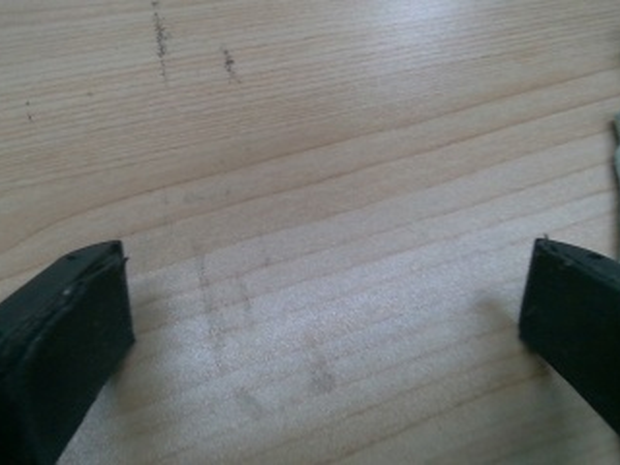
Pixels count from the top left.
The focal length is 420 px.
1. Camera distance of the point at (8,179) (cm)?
11.2
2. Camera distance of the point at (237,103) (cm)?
12.8
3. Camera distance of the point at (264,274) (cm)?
10.4
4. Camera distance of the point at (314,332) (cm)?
9.8
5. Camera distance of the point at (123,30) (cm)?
14.1
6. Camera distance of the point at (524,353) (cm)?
9.9
